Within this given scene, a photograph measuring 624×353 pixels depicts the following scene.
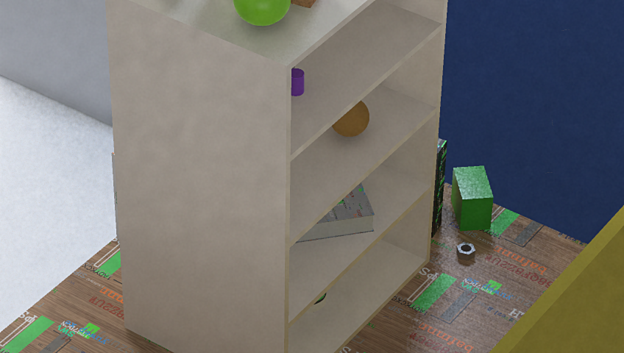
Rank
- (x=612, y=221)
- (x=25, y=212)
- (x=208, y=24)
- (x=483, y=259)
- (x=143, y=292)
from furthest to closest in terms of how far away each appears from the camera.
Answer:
(x=25, y=212) > (x=483, y=259) > (x=143, y=292) > (x=612, y=221) > (x=208, y=24)

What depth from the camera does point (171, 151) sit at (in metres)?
2.632

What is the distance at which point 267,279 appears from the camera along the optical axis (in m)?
2.655

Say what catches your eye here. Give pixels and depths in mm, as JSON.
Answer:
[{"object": "ball", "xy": [353, 120], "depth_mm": 2748}, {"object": "cylinder", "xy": [297, 81], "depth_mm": 2599}]

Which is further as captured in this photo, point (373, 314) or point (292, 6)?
point (373, 314)

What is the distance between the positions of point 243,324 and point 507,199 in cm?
102.6

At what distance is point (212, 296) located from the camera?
2.747 metres

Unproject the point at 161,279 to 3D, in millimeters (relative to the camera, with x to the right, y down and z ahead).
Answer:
(-213, 146, 2795)

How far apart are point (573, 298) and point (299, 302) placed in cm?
39.0

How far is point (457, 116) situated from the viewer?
3.609m

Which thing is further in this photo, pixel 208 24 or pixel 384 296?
pixel 384 296

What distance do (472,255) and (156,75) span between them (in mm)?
700

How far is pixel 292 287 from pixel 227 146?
286mm

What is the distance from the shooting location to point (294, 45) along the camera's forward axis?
245.1 cm

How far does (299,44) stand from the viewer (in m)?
2.453

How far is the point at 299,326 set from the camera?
2.904 m

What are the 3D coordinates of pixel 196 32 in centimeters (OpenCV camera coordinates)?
(-14.5, -18.1, 247.9)

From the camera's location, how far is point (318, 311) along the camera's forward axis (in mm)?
2931
